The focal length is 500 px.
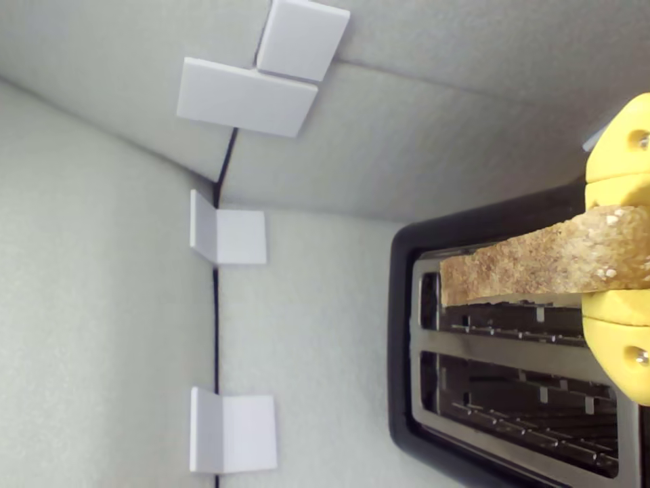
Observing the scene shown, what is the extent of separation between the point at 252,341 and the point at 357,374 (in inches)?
4.96

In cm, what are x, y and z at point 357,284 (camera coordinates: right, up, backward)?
(3.9, -4.9, -60.9)

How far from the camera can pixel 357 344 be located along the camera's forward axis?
577 millimetres

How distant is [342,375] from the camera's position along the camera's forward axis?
0.559m

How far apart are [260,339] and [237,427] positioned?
93 millimetres

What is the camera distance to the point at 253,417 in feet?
1.648

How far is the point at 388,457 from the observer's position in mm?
541

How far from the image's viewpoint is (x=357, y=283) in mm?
610

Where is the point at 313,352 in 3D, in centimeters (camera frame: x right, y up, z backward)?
(-1.3, -12.1, -55.8)

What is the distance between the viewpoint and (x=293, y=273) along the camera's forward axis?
23.00 inches

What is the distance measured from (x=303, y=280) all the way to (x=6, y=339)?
0.309 meters

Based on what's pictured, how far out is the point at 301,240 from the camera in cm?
60.5

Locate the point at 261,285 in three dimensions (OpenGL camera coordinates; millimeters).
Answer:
(-72, -46, -564)

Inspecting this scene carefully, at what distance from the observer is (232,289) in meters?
0.548

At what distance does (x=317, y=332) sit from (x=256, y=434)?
128 millimetres

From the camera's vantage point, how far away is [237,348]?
0.528 metres

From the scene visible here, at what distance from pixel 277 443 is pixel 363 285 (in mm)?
210
